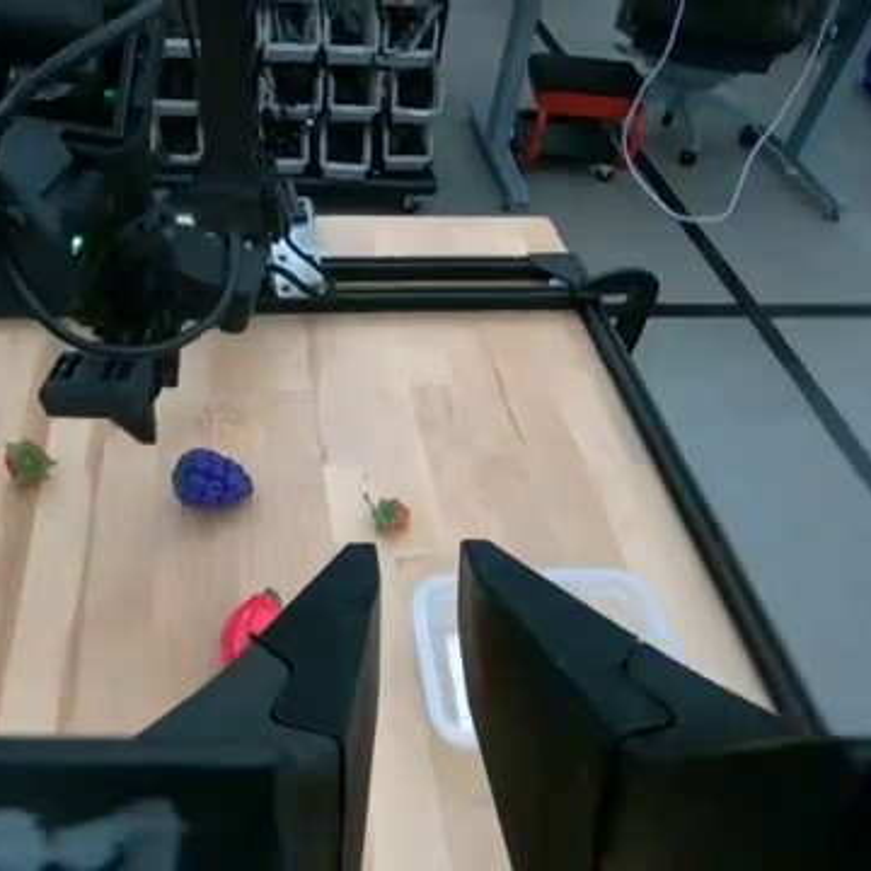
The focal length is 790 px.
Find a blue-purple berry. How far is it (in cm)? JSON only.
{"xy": [209, 480], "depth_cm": 61.3}
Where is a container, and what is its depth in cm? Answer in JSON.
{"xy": [613, 591], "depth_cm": 56.1}
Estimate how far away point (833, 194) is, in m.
2.890
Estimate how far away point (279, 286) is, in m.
0.818
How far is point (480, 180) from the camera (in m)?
2.798
